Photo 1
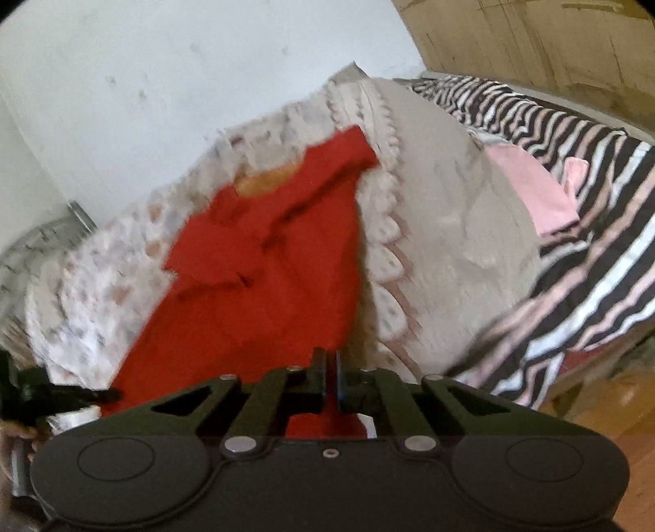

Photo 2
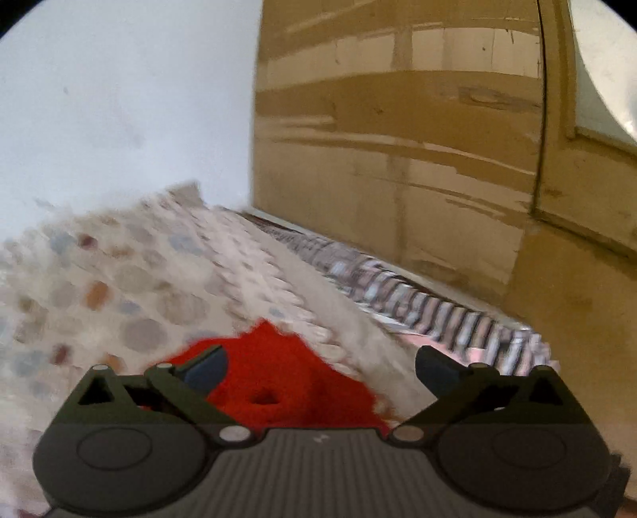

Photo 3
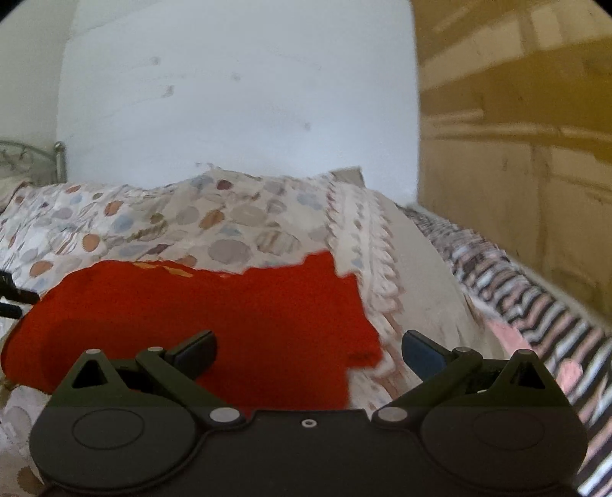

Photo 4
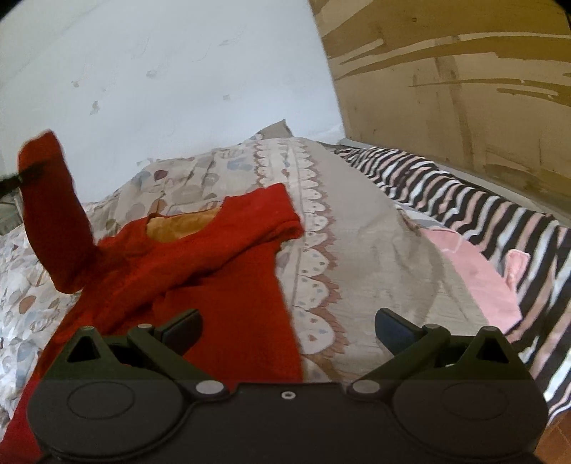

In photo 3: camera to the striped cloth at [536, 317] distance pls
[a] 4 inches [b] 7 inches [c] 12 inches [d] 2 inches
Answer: c
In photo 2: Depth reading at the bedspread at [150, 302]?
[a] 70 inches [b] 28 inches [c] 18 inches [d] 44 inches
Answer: c
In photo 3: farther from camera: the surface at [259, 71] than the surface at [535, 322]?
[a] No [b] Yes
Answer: b
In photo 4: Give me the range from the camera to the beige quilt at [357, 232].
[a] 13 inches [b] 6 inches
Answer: a
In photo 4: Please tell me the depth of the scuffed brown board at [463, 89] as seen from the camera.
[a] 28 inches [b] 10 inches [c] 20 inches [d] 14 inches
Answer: c
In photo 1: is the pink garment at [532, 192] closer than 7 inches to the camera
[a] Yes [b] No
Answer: b
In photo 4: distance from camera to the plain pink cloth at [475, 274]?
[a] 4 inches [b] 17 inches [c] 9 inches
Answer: c
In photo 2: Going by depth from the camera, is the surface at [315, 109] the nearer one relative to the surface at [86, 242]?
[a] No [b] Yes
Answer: a
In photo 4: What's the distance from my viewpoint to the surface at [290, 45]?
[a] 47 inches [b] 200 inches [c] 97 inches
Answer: a
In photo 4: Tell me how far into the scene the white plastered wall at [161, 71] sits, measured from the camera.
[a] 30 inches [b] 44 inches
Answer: b
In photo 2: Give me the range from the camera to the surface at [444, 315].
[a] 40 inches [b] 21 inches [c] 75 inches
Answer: b
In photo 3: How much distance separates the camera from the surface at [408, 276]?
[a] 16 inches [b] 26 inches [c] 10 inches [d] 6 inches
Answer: a
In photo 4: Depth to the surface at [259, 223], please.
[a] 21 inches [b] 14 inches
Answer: b
